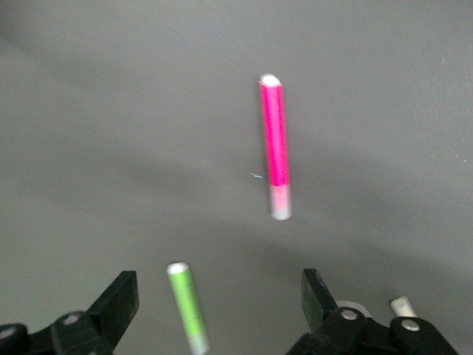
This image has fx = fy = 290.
Input: The pink marker — real length?
Output: 13.9 centimeters
Input: Can I get the width of the pink marker?
Output: 1.9 centimeters
